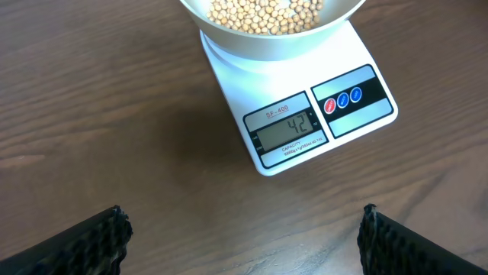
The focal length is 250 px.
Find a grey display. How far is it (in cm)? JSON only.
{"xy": [293, 127], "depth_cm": 23.6}
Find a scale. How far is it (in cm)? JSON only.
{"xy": [309, 100], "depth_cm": 24.0}
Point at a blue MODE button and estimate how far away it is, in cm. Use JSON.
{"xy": [356, 92], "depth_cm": 24.2}
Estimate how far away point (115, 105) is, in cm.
26.6
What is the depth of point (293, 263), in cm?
22.4
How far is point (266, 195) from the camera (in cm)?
23.9
